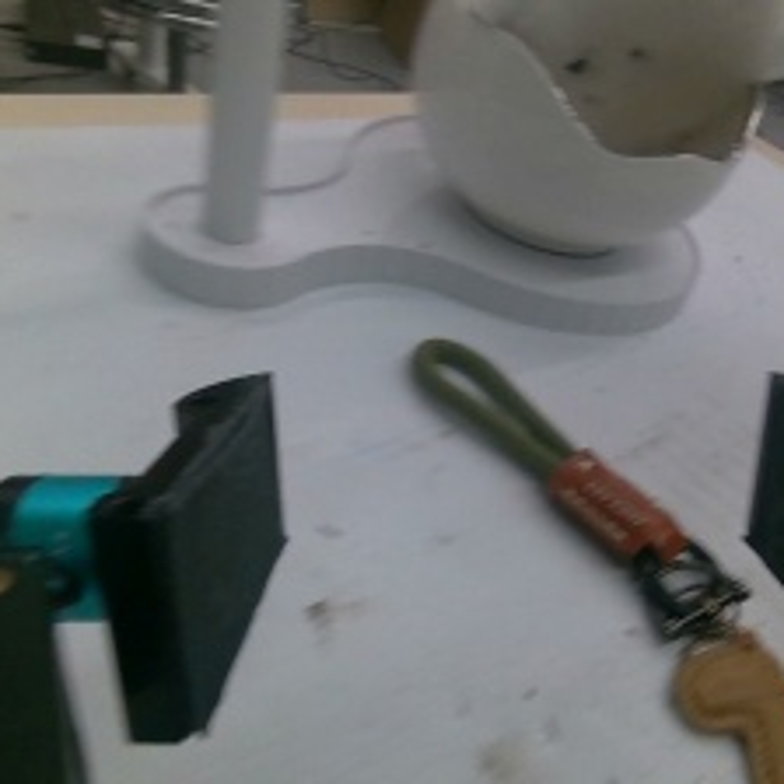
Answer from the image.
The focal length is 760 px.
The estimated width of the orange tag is 0.7 inches.
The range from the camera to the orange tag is 8.3 inches.
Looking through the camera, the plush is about 10.9 inches away.
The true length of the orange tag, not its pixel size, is 1.6 inches.
